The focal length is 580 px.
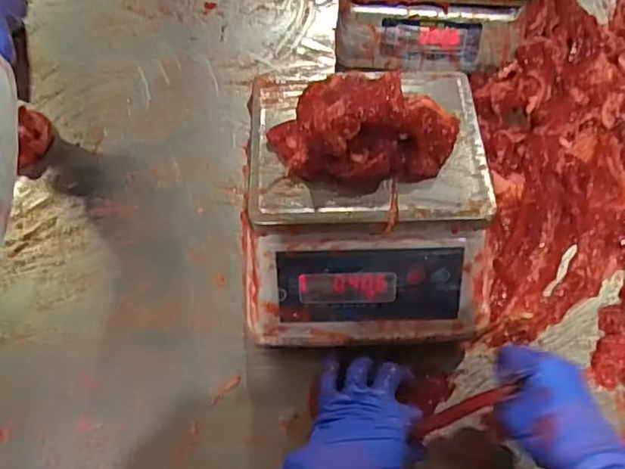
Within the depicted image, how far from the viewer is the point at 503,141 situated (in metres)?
0.69

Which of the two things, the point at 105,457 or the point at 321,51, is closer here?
the point at 105,457

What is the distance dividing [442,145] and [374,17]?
28.9 cm

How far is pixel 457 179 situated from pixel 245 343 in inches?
10.15

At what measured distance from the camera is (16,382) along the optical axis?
572mm

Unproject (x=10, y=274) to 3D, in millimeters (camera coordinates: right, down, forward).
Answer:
(-328, 44, 630)

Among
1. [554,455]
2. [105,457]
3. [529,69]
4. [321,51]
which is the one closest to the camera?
[554,455]

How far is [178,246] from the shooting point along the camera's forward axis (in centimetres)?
64.3

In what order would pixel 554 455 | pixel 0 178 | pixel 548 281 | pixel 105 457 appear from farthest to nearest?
1. pixel 548 281
2. pixel 105 457
3. pixel 0 178
4. pixel 554 455

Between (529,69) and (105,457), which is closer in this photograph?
(105,457)

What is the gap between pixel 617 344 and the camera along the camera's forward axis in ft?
1.86

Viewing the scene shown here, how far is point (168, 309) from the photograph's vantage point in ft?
1.99

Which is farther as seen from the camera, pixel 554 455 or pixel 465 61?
pixel 465 61

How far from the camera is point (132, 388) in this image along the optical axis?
56.3 centimetres

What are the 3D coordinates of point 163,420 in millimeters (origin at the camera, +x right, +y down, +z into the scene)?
(-141, 176, 547)

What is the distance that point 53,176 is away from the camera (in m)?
0.69

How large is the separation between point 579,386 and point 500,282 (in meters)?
0.18

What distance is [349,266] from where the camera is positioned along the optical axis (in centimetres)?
50.7

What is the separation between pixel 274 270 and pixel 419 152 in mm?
162

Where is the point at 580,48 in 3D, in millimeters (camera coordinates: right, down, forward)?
(333, -230, 720)

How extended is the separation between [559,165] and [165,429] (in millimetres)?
504

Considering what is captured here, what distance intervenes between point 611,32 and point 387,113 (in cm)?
47.3

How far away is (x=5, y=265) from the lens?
63.2 centimetres
